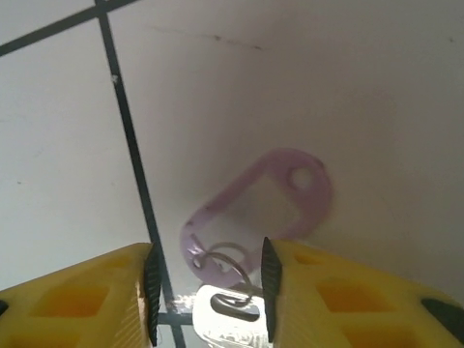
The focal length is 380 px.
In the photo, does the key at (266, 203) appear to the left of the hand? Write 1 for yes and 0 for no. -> 0
